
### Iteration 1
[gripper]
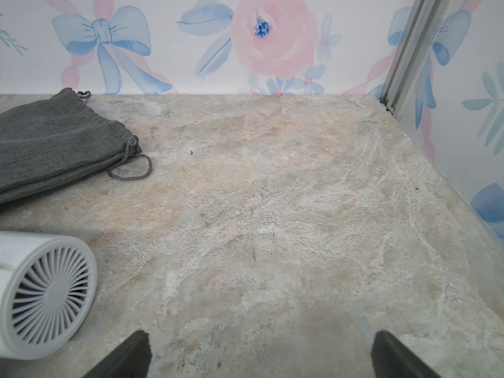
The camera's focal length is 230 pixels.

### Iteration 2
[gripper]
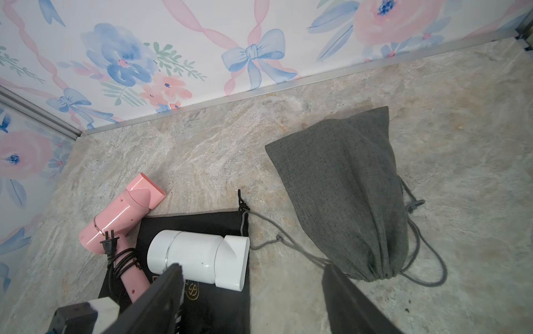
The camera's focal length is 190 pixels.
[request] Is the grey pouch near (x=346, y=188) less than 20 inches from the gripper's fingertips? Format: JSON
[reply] {"value": true}
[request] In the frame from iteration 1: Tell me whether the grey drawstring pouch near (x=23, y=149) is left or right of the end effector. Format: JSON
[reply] {"value": "left"}
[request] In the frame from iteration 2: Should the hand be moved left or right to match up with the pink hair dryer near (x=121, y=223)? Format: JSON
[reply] {"value": "left"}
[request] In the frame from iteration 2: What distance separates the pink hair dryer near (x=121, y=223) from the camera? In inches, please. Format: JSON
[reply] {"value_in": 14.4}
